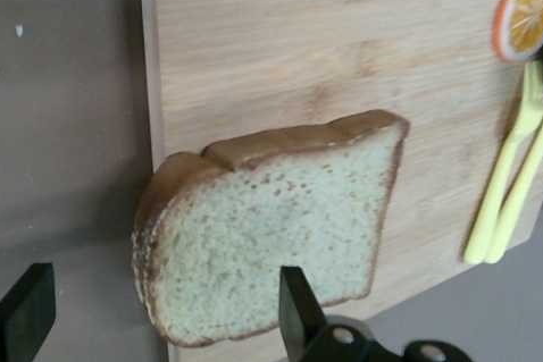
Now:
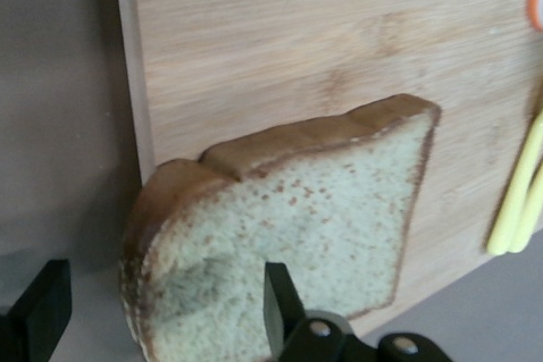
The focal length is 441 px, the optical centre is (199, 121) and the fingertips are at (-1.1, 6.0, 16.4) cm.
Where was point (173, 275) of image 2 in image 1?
[176, 246]
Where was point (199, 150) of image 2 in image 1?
[202, 146]
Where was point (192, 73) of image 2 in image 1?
[198, 82]
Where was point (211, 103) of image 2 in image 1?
[213, 108]
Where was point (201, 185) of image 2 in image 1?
[202, 172]
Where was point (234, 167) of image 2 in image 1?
[229, 160]
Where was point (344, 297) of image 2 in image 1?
[323, 284]
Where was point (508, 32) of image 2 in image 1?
[475, 60]
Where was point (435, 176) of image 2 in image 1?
[411, 185]
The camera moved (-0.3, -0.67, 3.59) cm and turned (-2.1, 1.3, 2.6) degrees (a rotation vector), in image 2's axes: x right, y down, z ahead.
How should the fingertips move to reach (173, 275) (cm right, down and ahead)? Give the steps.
Match in image 1: (176, 246)
Lens distortion: small
With the camera's turn undone = (176, 246) rotated by (2.1, -1.3, -2.6) degrees = (172, 230)
Parallax in y = 230 − 275 = -45 px
Pixels from centre = 230 − 121 = 109 px
Depth = (focal length × move down − pixels from centre × move ahead) / parallax = (441 × (-0.67) − 109 × 3.59) / (-45) = (-295.47 − 391.31) / (-45) = -686.78 / (-45) = 15.3 cm
Right of the camera = (x − centre x) × depth / focal length = (173 − 199) × 15.3 / 441 = -0.9 cm
Down from the camera = (y − centre y) × depth / focal length = (275 − 121) × 15.3 / 441 = 5.3 cm
Offset = (right, down, depth) − fingertips = (-0.9, 5.3, 15.3) − (-1.1, 6.0, 16.4) = (0.2, -0.7, -1.1) cm
Between the fingers? yes
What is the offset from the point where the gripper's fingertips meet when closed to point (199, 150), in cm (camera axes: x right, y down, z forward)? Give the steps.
Match in image 1: (202, 146)
Lens distortion: small
With the camera's turn undone = (202, 146) rotated by (2.1, -1.3, -2.6) degrees = (193, 130)
Parallax in y = 130 − 150 = -20 px
Pixels from centre = 130 − 121 = 9 px
Depth = (focal length × move down − pixels from centre × move ahead) / parallax = (441 × (-0.67) − 9 × 3.59) / (-20) = (-295.47 − 32.31) / (-20) = -327.78 / (-20) = 16.4 cm
Right of the camera = (x − centre x) × depth / focal length = (199 − 199) × 16.4 / 441 = 0.0 cm
Down from the camera = (y − centre y) × depth / focal length = (150 − 121) × 16.4 / 441 = 1.1 cm
Offset = (right, down, depth) − fingertips = (0.0, 1.1, 16.4) − (-1.1, 6.0, 16.4) = (1.1, -4.9, 0.0) cm
Between the fingers? no
